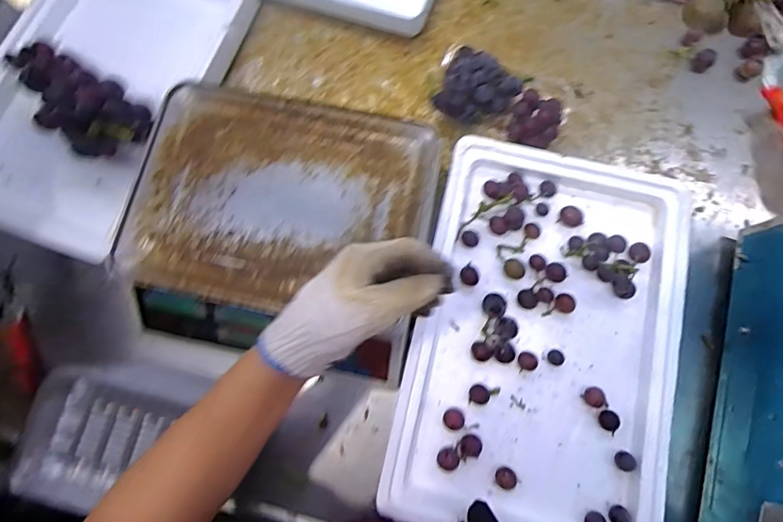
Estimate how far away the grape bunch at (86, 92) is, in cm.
59.4
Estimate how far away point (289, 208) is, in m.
0.493
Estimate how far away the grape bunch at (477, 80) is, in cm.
62.0
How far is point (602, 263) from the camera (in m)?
0.545
